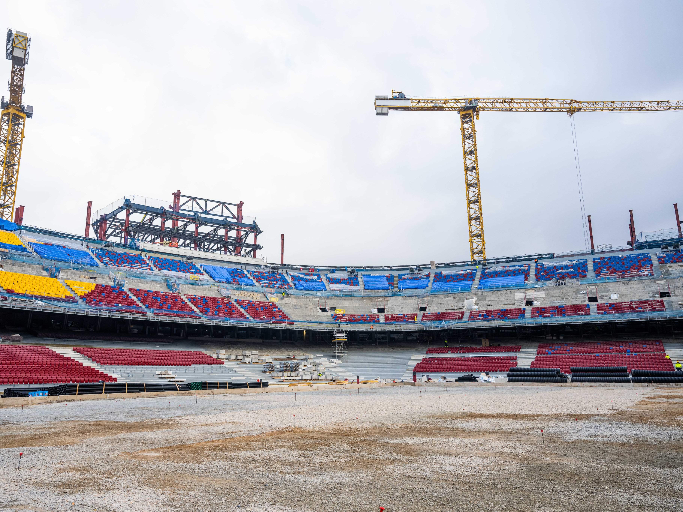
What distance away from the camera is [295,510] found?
5.71 m

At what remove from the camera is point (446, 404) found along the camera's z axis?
20608 millimetres

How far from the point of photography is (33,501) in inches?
236

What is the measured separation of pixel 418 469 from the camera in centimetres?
781

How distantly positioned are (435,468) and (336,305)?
54.9 m

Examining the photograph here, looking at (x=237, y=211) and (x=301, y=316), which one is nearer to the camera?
(x=301, y=316)

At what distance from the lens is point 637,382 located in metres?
33.4

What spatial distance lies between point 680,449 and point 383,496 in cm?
685

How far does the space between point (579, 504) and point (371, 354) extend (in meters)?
51.2

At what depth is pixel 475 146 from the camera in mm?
75733

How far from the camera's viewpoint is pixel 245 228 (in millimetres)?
69567

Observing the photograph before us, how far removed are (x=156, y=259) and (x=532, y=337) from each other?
48507mm

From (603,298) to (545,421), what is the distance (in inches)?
1822

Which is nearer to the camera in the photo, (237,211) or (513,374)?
(513,374)

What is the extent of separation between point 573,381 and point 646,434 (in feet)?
89.2

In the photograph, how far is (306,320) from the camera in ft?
193

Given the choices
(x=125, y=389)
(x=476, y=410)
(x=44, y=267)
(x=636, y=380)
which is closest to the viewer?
(x=476, y=410)

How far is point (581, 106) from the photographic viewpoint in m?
77.9

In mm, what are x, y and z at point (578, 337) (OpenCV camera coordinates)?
(27155, 9330, 52541)

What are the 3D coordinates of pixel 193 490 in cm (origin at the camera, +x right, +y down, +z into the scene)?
(-213, 337, 652)

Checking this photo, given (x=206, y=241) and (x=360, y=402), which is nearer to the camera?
(x=360, y=402)

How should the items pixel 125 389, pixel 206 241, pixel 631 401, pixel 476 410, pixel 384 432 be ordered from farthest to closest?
pixel 206 241 > pixel 125 389 > pixel 631 401 > pixel 476 410 > pixel 384 432

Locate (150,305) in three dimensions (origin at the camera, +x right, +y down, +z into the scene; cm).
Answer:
(-2040, 529, 4836)
